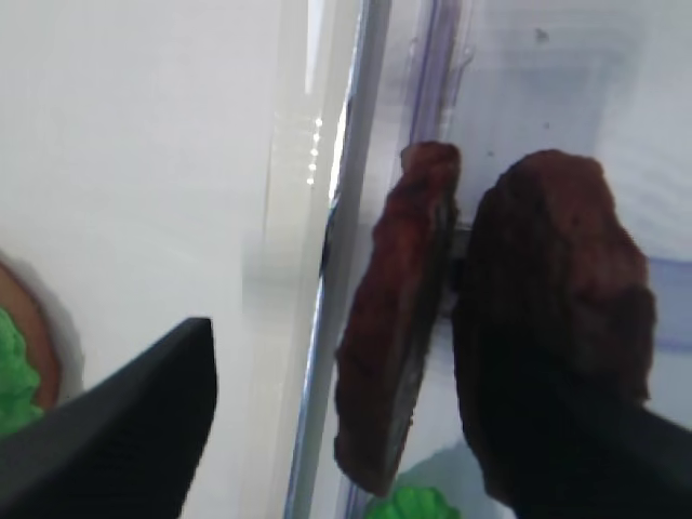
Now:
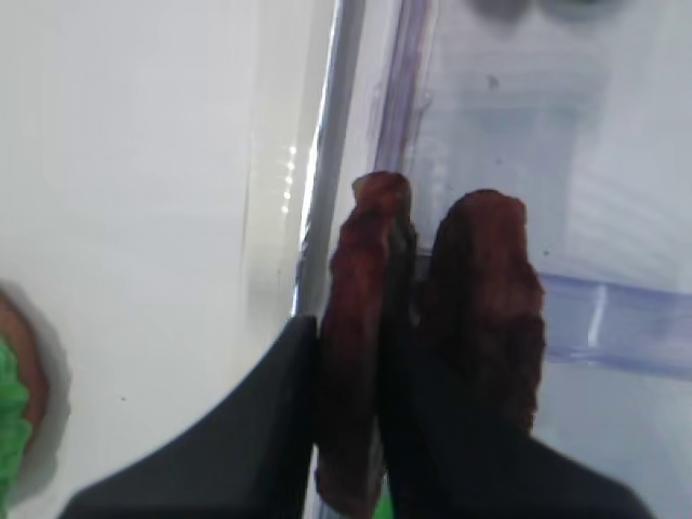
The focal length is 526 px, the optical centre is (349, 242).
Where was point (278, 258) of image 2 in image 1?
[303, 233]
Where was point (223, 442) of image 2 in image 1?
on the gripper
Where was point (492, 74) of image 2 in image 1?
[540, 27]
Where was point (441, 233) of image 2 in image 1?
[486, 203]
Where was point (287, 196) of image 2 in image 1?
[312, 168]
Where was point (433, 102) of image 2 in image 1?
[473, 59]
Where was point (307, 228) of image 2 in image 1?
[336, 200]
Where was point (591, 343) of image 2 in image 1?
hidden
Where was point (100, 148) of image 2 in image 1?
[109, 113]
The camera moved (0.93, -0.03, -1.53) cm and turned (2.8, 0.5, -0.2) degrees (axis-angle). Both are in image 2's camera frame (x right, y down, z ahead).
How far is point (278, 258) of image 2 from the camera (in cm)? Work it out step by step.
Same point in image 1: (303, 233)
Lens distortion: small
Corrected for the turn = (303, 233) rotated by (-2.8, -0.5, 0.2) degrees = (298, 259)
Shift in x = 298 - 278 = 20 px
Pixels from centre = 298 - 349 = -51 px
Depth = (focal length · move right - pixels from centre · move ahead) / shift = (526 · 0.93 - (-51) · (-1.53)) / 20 = (489.18 - 78.03) / 20 = 411.15 / 20 = 20.6 cm
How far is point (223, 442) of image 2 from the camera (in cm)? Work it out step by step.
Same point in image 1: it moves with the camera, so can't triangulate
Estimated depth ≈ 7.0 cm
